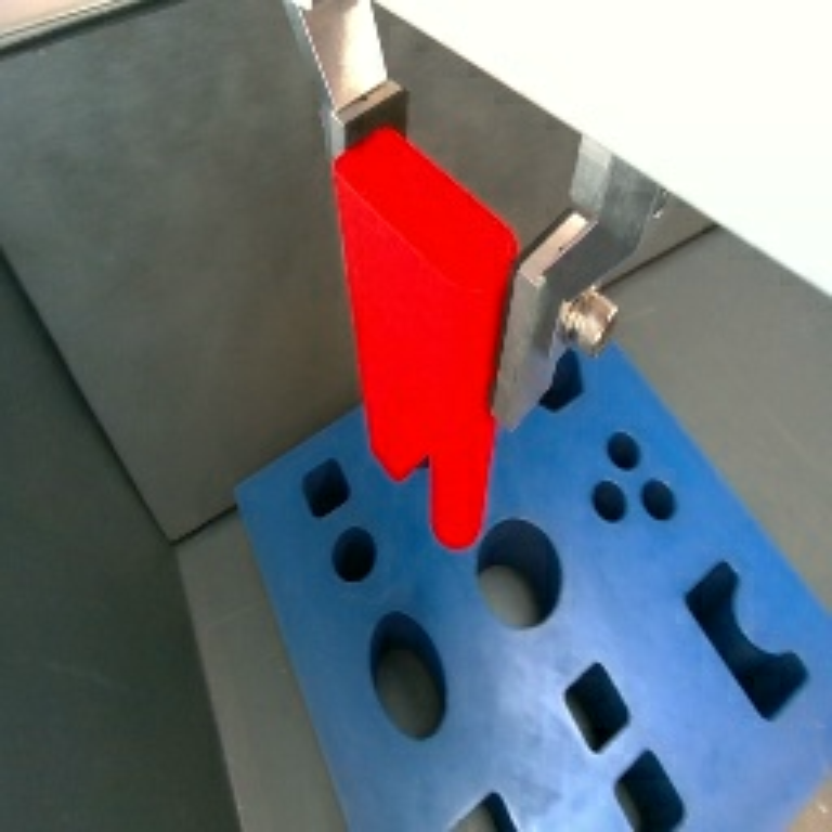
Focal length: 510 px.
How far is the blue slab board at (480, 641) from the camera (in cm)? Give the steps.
Real span ≈ 24.1 cm
Opposite edges: (303, 687), (785, 563)
Apparent span = √((785 − 303)² + (687 − 563)²) = 498 px
Depth = focal length × real span ÷ apparent span = 510 × 24.1 ÷ 498 = 24.7 cm
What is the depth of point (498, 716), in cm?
22.5
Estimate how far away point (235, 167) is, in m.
0.290
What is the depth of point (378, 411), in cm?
17.9
